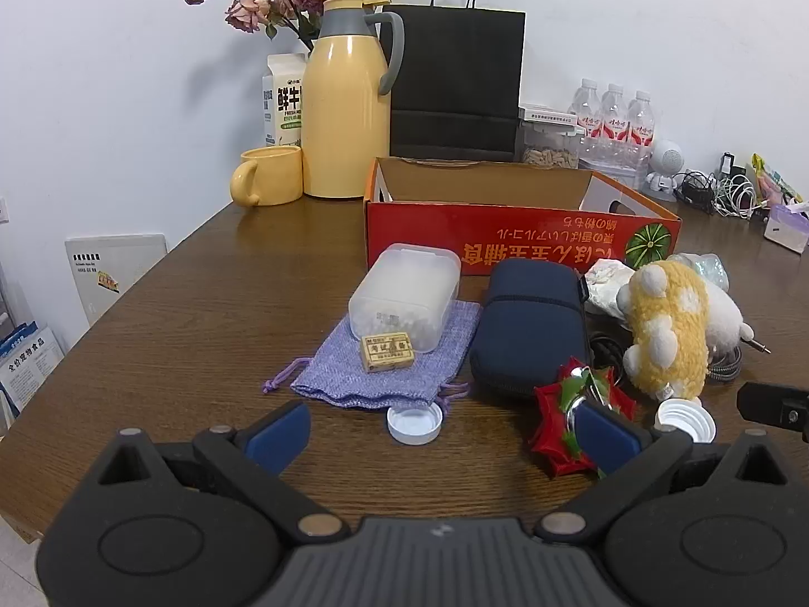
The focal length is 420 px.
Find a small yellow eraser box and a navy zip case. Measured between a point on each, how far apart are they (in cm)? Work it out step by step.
Small yellow eraser box: pixel (388, 354), depth ≈ 25.7 cm
Navy zip case: pixel (530, 330), depth ≈ 24.8 cm
Offset across the image ≈ 8.8 cm
Depth offset = 25.7 - 24.8 = 0.9 cm
Distance = √(offset across the image² + depth offset²) = √(8.8² + 0.9²) = 8.8 cm
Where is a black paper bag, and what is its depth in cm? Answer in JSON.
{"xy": [457, 85], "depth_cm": 65.7}
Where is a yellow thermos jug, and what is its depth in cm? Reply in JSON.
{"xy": [349, 107], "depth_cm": 53.6}
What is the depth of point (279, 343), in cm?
28.4
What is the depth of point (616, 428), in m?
0.110
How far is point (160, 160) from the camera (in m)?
0.782
